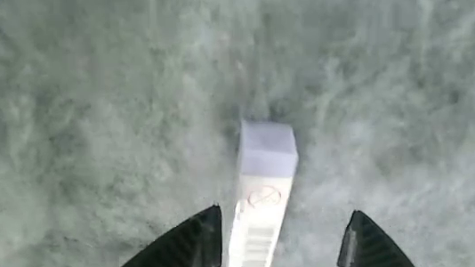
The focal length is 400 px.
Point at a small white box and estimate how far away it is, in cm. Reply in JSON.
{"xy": [261, 209], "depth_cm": 11.8}
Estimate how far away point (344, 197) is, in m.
0.140
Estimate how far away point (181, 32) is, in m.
0.106
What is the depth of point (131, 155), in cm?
12.9
